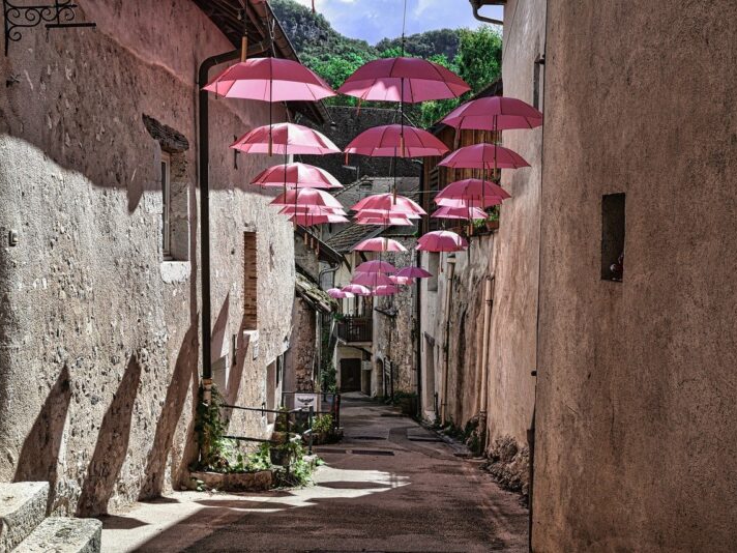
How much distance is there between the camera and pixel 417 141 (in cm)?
1030

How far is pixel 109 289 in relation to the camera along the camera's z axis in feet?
21.6

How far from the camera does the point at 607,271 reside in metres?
4.95

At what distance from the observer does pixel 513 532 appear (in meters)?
7.74

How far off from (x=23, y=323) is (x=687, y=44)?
3.79 meters

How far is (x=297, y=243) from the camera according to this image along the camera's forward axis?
24118mm

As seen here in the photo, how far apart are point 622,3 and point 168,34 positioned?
5.15 meters

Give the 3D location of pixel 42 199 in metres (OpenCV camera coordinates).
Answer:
(-1.99, -0.47, 5.18)

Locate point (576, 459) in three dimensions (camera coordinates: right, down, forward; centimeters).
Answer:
(135, 119, 549)

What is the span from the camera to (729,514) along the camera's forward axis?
3.06 meters

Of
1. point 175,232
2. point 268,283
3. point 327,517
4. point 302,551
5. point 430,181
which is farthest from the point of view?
point 430,181

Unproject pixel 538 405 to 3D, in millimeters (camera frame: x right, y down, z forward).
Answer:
(1342, 1016, 6650)

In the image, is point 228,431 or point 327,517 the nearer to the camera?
point 327,517

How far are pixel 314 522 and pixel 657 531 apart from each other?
401cm

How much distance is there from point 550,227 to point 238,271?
6.35 m

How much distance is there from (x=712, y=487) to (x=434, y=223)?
19.7 m

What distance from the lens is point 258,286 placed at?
534 inches

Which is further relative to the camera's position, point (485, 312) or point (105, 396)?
point (485, 312)

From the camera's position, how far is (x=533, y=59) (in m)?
11.7

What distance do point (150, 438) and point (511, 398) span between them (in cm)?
586

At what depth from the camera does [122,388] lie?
22.8 feet

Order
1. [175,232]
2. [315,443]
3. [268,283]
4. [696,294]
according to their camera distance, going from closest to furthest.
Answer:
1. [696,294]
2. [175,232]
3. [268,283]
4. [315,443]

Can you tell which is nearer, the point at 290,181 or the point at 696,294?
the point at 696,294
